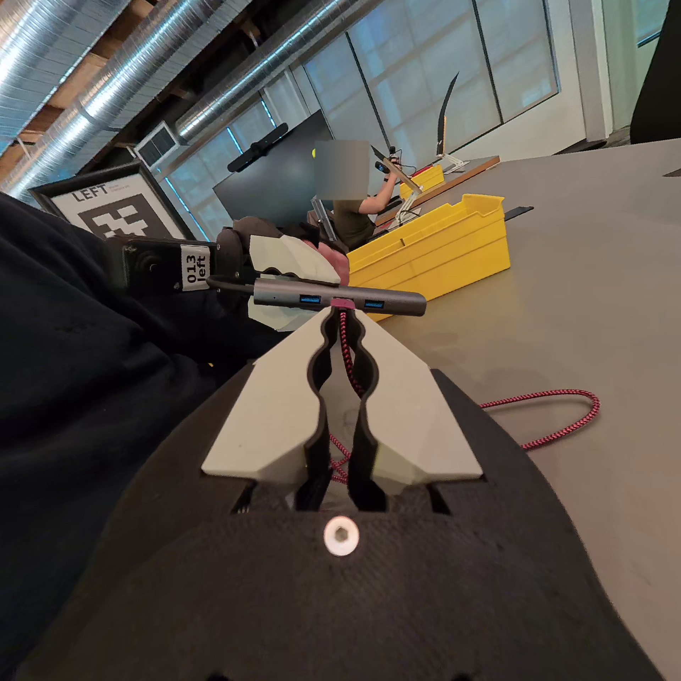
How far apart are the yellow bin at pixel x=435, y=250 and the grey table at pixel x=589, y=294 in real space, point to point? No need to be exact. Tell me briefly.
My estimate is 8 in.
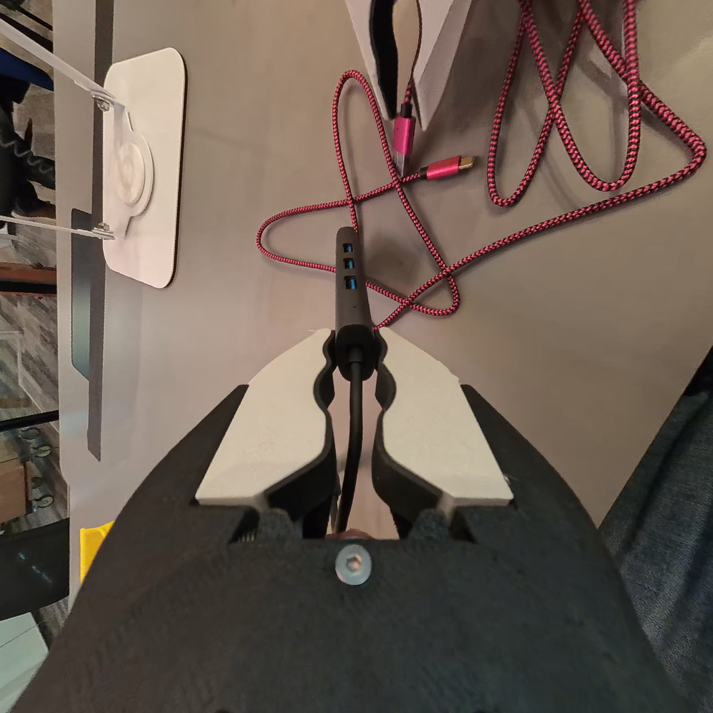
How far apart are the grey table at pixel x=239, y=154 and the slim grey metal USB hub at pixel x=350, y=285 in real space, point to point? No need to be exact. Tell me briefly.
My estimate is 8 in.
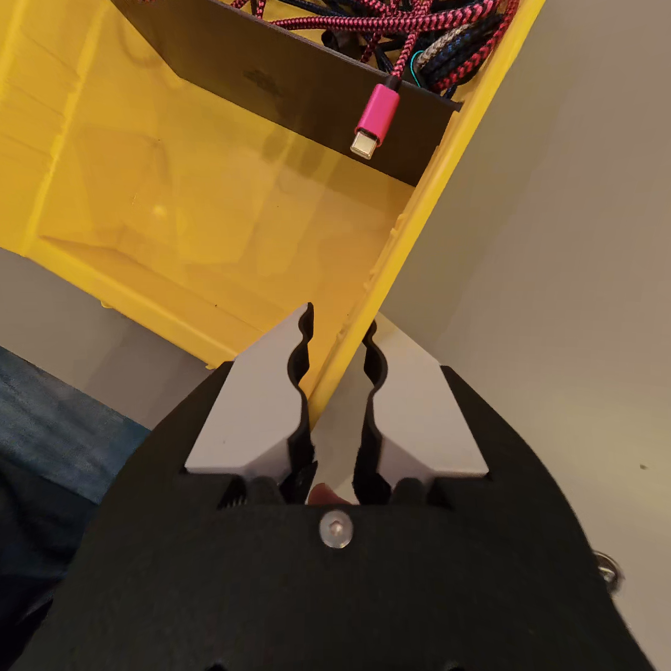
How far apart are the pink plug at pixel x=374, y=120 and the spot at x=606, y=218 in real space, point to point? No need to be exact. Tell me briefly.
My estimate is 6 in.
